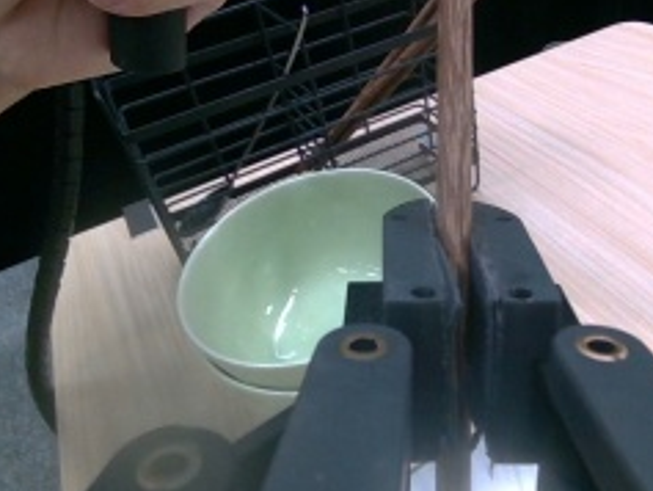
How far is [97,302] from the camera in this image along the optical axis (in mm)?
417

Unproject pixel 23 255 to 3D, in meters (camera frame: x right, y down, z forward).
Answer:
(-0.680, 0.019, 1.438)

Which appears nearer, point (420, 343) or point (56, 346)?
point (420, 343)

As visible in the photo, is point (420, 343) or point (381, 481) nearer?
point (381, 481)

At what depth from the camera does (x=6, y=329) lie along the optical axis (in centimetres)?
148.5

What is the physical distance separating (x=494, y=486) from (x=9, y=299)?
62.51 inches

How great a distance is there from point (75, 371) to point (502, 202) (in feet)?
0.936

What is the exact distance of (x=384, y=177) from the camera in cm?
29.4

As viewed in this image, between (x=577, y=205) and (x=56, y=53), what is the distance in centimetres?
30.9

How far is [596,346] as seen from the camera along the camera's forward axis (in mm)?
70

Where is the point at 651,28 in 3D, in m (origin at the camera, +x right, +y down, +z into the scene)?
(0.328, -0.218, 0.559)

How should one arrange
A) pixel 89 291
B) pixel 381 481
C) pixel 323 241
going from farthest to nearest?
pixel 89 291, pixel 323 241, pixel 381 481

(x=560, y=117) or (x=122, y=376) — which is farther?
(x=560, y=117)

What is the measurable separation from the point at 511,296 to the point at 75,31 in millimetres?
197

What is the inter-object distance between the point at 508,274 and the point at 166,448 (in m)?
0.049

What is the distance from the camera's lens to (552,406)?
0.072 m

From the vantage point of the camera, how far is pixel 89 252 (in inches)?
18.28

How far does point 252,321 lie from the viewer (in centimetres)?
31.0

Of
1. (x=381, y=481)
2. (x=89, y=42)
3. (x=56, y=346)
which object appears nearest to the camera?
(x=381, y=481)

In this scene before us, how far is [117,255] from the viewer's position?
45.4cm

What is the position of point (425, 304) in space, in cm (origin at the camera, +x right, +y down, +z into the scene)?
(1.3, 0.8, 7.7)

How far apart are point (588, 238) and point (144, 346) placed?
0.275 metres

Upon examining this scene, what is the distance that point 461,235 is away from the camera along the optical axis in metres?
0.094
